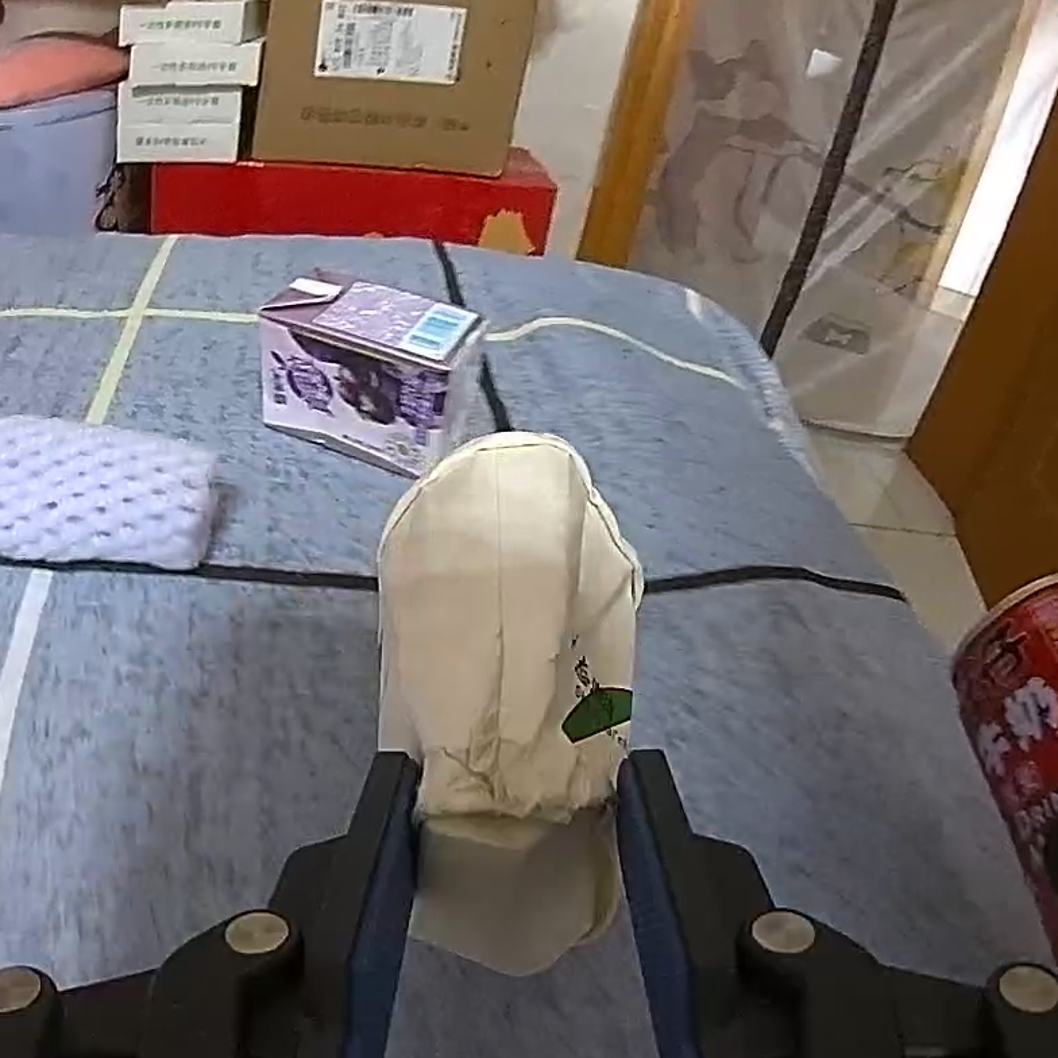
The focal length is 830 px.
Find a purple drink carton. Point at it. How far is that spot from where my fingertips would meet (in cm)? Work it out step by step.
Where the fingertips would meet: at (522, 773), depth ≈ 13.1 cm
Purple drink carton: at (373, 370), depth ≈ 25.8 cm
Ahead = object depth - fingertip depth = 25.8 - 13.1 = 12.7 cm
Right of the fingertips ≈ -4.8 cm
Down from the fingertips ≈ -9.5 cm
Total distance = sqrt(ahead^2 + right^2 + down^2) = sqrt(12.7^2 + (-4.8)^2 + (-9.5)^2) = 16.6 cm
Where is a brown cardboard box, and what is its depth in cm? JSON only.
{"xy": [398, 31], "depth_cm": 62.5}
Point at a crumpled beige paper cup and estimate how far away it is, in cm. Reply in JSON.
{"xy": [512, 640], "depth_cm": 12.5}
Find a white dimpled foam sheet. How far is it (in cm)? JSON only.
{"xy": [49, 490], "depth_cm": 20.1}
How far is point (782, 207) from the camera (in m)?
1.234
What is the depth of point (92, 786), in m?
0.171
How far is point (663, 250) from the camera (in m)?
1.272
